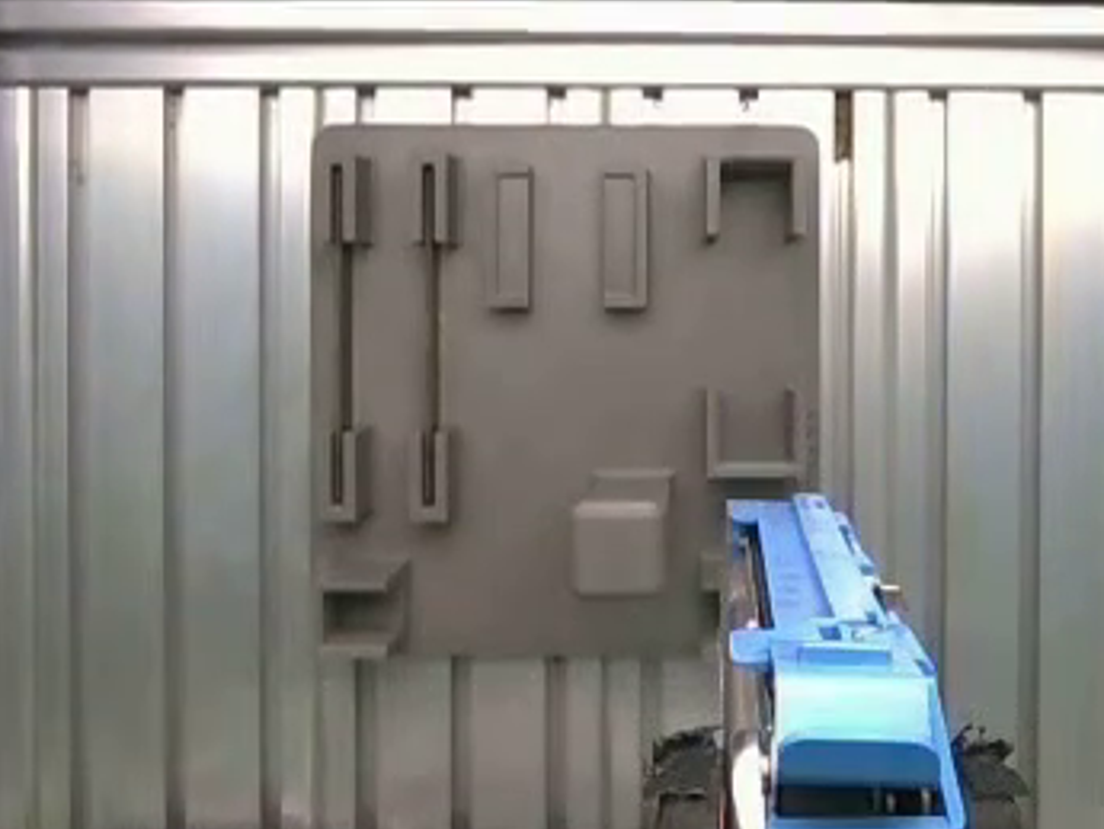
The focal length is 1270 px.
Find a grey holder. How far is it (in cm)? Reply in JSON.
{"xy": [564, 318], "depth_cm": 52.0}
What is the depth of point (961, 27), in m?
0.533
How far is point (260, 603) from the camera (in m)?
0.526
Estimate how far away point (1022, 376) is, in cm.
53.5
